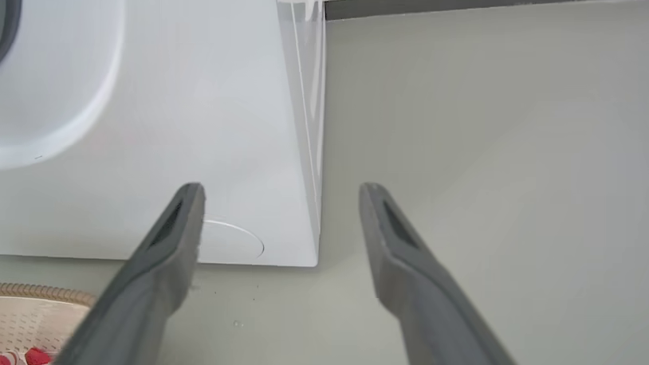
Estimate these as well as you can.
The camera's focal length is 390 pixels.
(1) Please tell me the depth of the point at column 123, row 170 as seen from the camera. Roughly is fine. Don't use digits.
Solution: Thirteen inches
(2) What distance separates the point at column 123, row 170 from the point at column 643, row 126? Roughly is fine. Don't use digits.
Solution: Twenty-eight inches
(3) How far is the point at column 398, row 117 from where the picture was taken? Roughly is fine. Don't use digits.
Solution: Twenty-six inches
(4) How far is the point at column 527, row 68 from where the picture was taken? Roughly is fine. Don't use digits.
Solution: Twenty-eight inches
(5) Say the depth of the point at column 204, row 278. Roughly is fine. Don't use digits.
Solution: Twenty inches
(6) From this vantage point, how far off is the point at column 643, row 126? Roughly is fine. Don't use digits.
Solution: Twenty-four inches
(7) Who's closer to the camera, the point at column 475, row 229 or the point at column 298, row 101?
Solution: The point at column 298, row 101
